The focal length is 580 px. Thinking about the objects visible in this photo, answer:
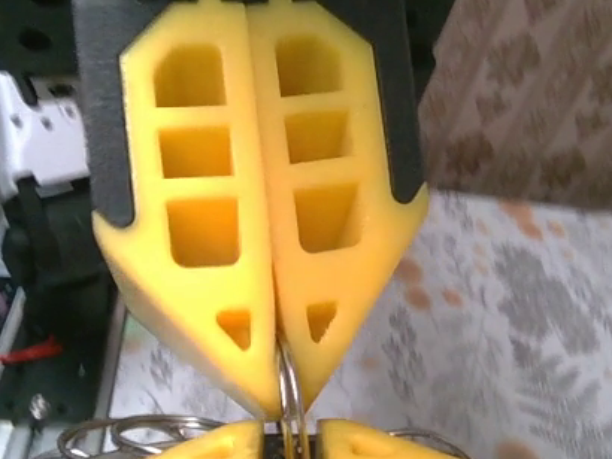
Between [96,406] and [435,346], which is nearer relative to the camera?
[96,406]

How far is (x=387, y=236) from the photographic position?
0.09 m

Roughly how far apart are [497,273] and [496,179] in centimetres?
22.7

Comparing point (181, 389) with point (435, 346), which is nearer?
point (181, 389)

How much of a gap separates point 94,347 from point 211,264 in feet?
1.30

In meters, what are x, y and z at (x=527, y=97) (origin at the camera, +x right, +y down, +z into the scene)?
(0.279, -0.167, 0.742)

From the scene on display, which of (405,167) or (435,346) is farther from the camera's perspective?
(435,346)

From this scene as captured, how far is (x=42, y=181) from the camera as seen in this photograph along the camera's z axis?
370 mm

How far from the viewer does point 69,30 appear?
0.11m

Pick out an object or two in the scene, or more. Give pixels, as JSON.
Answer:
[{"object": "keyring", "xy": [287, 385]}]

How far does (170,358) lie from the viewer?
0.47 meters

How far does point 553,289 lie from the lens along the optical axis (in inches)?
25.35

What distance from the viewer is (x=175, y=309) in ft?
0.27

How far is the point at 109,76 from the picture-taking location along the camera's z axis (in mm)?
86

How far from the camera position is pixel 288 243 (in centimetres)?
8.7

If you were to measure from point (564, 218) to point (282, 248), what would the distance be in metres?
0.75

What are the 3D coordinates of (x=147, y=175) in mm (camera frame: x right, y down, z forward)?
(-23, -8, 84)

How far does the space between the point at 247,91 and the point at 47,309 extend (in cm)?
38.8
